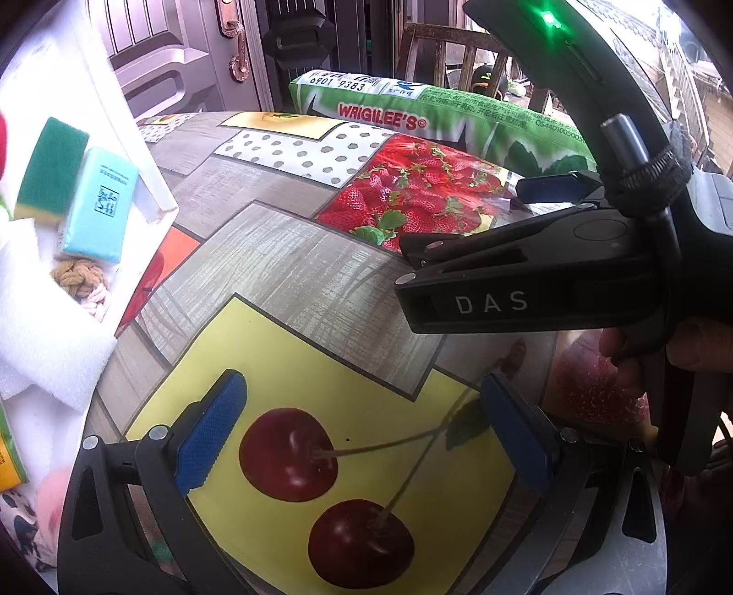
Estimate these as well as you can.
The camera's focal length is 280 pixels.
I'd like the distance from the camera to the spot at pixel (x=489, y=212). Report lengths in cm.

It's about 16.7 centimeters away.

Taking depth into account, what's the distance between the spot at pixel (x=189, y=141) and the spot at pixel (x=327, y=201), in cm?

It comes to 23.7 centimeters.

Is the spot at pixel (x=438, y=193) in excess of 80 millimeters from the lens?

yes

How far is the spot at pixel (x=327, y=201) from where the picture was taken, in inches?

I'd estimate 7.0 inches.

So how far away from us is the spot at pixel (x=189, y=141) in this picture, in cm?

It's 25.4 centimeters away.

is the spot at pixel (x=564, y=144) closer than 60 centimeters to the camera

yes

